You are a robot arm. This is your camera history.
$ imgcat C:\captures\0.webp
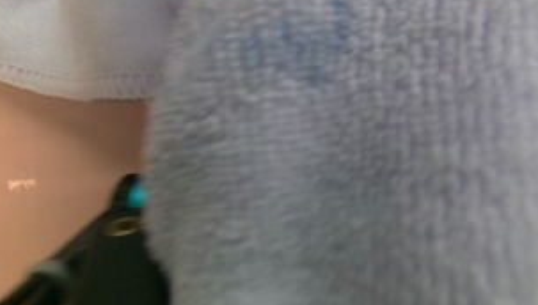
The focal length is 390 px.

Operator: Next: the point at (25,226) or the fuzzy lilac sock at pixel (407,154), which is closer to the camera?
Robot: the fuzzy lilac sock at pixel (407,154)
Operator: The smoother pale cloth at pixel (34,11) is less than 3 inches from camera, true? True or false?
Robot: false
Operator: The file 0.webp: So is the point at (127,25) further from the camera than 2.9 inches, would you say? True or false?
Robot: true
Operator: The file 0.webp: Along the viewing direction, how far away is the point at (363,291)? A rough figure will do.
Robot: about 2 inches
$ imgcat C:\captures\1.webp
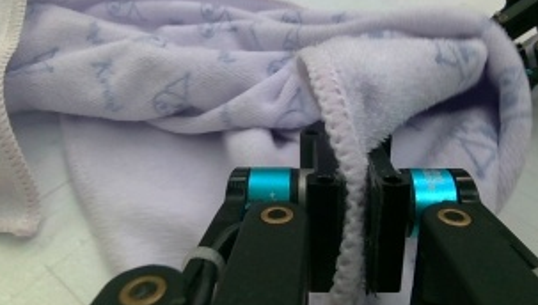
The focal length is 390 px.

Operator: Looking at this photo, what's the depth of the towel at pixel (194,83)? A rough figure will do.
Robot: about 7 inches
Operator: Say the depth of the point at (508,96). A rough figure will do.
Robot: about 6 inches
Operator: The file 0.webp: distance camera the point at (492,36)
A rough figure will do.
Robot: about 2 inches
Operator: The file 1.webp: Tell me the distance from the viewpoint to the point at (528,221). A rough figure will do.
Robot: about 8 inches
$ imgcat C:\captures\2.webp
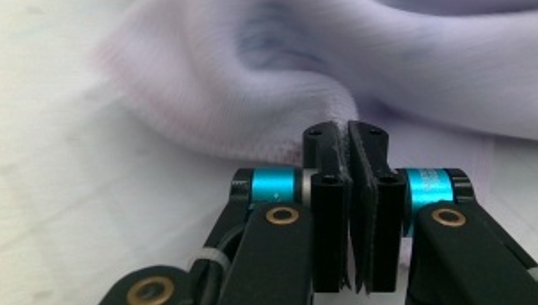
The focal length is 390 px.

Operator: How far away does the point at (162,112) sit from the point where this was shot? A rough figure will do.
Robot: about 4 inches
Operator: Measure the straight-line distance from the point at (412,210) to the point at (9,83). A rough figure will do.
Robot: about 6 inches
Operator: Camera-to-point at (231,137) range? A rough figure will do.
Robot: about 4 inches
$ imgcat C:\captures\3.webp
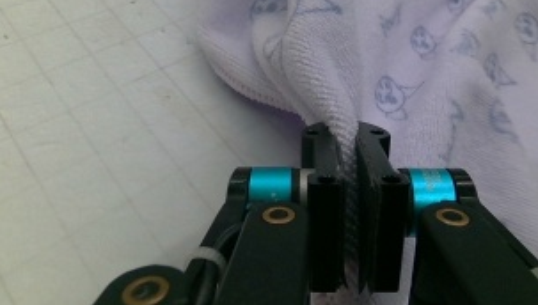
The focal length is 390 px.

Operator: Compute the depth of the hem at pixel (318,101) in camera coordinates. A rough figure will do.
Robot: about 4 inches
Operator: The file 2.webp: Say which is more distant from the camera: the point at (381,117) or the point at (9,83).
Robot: the point at (9,83)
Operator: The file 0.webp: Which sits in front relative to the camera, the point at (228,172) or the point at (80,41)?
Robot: the point at (228,172)
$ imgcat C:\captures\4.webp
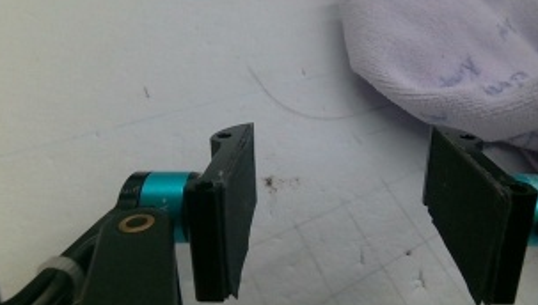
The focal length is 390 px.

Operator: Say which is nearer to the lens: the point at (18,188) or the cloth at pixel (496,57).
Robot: the point at (18,188)
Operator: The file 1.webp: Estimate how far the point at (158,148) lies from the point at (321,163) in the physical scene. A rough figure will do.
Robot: about 5 inches
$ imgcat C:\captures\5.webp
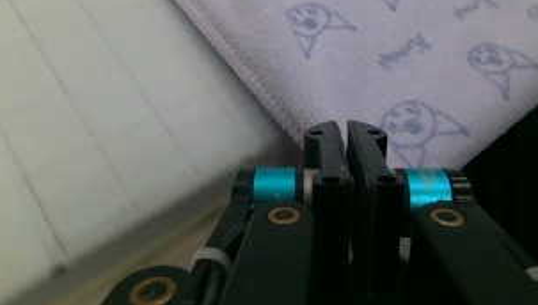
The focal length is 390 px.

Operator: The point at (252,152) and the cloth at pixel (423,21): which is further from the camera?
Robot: the cloth at pixel (423,21)
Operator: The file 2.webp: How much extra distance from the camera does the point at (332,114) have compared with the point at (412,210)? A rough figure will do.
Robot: about 1 inch
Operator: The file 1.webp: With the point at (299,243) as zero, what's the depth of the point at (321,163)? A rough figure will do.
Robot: about 1 inch
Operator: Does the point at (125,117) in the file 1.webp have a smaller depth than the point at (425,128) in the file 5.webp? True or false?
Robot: false
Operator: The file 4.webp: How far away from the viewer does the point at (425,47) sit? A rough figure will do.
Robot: about 7 inches
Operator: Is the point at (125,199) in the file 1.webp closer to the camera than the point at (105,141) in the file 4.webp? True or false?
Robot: false
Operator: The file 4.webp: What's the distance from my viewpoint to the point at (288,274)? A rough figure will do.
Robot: about 5 inches
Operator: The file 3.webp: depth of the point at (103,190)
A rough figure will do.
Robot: about 5 inches
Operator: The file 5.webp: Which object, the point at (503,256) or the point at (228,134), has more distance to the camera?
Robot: the point at (228,134)
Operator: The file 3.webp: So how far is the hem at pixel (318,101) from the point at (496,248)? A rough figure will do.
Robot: about 2 inches
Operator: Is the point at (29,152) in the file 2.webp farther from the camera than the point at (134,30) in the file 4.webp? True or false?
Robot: false
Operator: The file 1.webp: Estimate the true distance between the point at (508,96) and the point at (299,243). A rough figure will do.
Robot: about 5 inches
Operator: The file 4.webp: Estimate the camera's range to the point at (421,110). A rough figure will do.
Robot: about 6 inches
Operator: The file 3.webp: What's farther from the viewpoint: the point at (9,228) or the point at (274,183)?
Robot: the point at (9,228)
